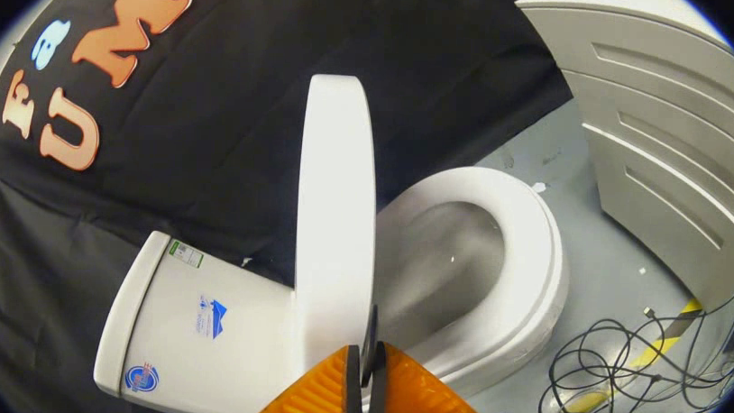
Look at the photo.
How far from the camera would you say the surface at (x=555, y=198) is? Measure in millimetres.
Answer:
approximately 709 mm
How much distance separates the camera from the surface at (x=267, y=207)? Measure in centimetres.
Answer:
approximately 112.4 cm
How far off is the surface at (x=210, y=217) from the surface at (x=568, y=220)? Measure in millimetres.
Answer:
approximately 1255 mm
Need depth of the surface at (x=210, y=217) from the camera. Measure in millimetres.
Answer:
approximately 1095 mm
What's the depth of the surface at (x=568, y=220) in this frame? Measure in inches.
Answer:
approximately 25.5 in
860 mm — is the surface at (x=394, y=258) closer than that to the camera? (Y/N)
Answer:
Y
